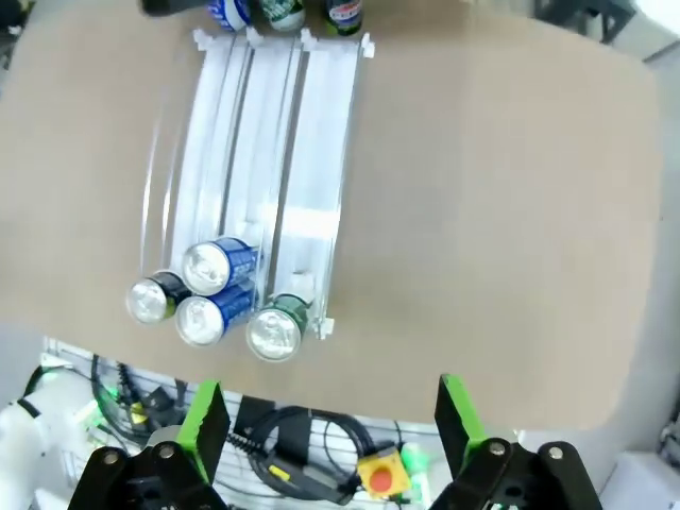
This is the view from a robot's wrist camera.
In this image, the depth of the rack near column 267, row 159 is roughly 18.5 inches.
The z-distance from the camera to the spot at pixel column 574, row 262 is 18.2 inches.
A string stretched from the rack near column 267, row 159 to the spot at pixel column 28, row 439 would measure 25.1 inches.
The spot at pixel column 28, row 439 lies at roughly 18.4 inches from the camera.
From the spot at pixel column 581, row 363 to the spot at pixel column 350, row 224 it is 15.4 inches.
